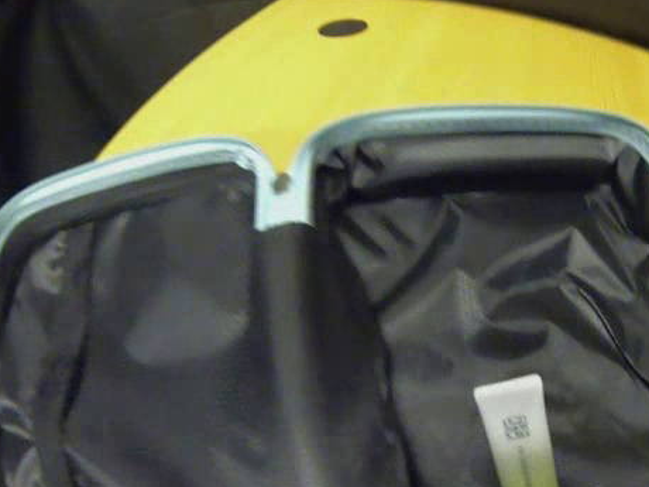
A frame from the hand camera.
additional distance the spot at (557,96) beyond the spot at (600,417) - 18.8cm.
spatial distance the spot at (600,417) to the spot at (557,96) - 34.2cm.
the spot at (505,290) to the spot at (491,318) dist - 2.3cm.
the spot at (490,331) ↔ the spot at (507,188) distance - 11.8cm.
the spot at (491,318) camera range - 23.1cm.
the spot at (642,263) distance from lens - 23.5cm.
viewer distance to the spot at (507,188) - 28.4cm.
